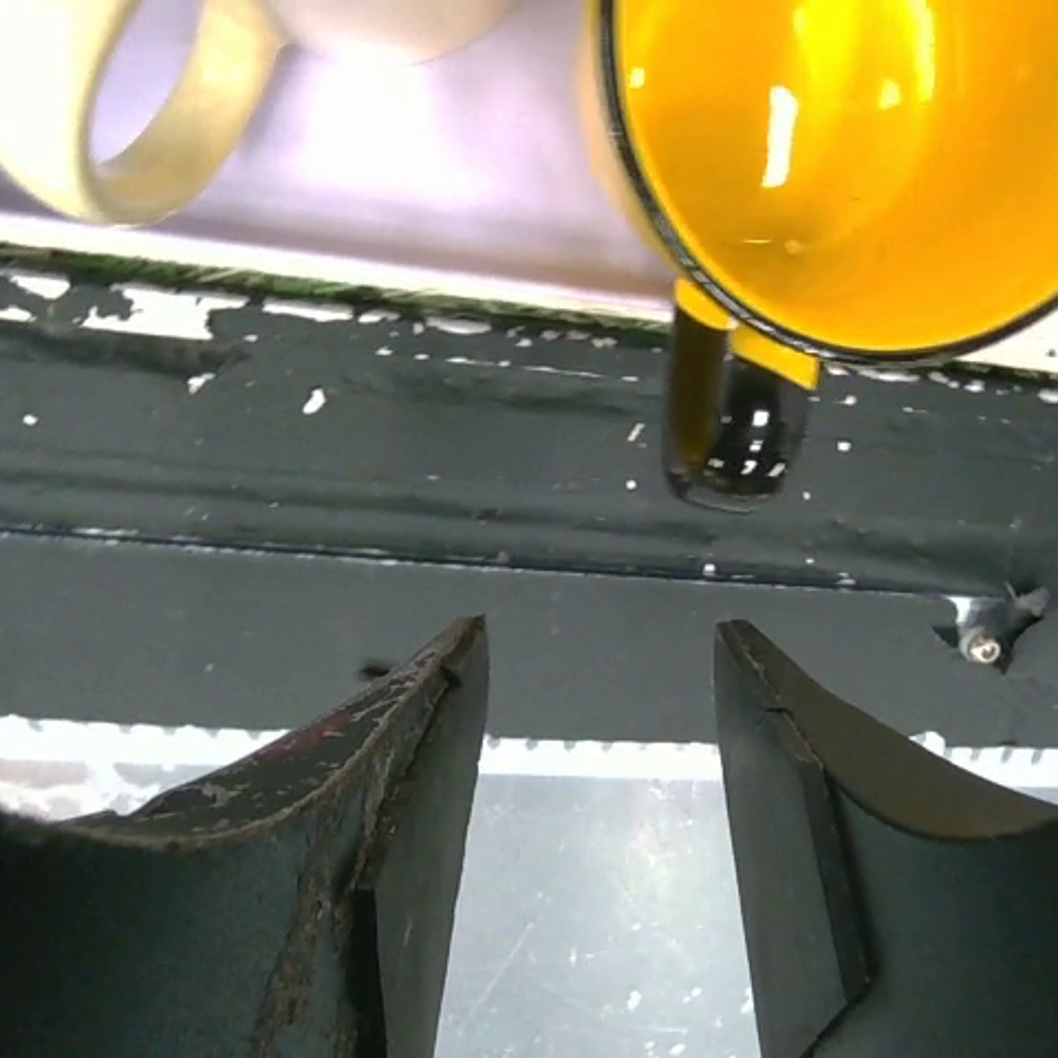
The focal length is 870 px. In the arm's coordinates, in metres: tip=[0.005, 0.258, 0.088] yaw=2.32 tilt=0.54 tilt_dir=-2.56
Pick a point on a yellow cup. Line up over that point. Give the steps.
Yellow cup: pixel (873, 181)
Going straight down, the gripper lands at: (578, 510)
Gap right in the picture ≈ 0.062 m
Gap up in the picture ≈ 0.079 m
Picture right, in the arm's axes = (cos(yaw), sin(yaw)) = (cos(2.32), sin(2.32)) = (-0.681, 0.732)
Picture up, in the arm's axes = (-sin(yaw), cos(yaw)) = (-0.732, -0.681)
Move = gap right × picture right + gap up × picture up = 0.062 × (-0.681, 0.732) + 0.079 × (-0.732, -0.681) = (-0.100, -0.008) m
Target = tip + move = (0.005, 0.258) + (-0.100, -0.008) = (-0.095, 0.250) m
Distance to move = √((-0.100)² + (-0.008)²) = 0.100 m
Lined up to begin with (within 0.02 m)? 0.100 ≥ 0.02, so no
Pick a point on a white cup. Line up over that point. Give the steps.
White cup: pixel (40, 54)
Going straight down, the gripper lands at: (578, 510)
Gap right in the picture ≈ -0.069 m
Gap up in the picture ≈ 0.089 m
Picture right, in the arm's axes = (cos(yaw), sin(yaw)) = (cos(2.32), sin(2.32)) = (-0.681, 0.732)
Picture up, in the arm's axes = (-sin(yaw), cos(yaw)) = (-0.732, -0.681)
Move = gap right × picture right + gap up × picture up = -0.069 × (-0.681, 0.732) + 0.089 × (-0.732, -0.681) = (-0.018, -0.111) m
Target = tip + move = (0.005, 0.258) + (-0.018, -0.111) = (-0.013, 0.147) m
Distance to move = √((-0.018)² + (-0.111)²) = 0.112 m
Lined up to begin with (within 0.02 m)? 0.112 ≥ 0.02, so no
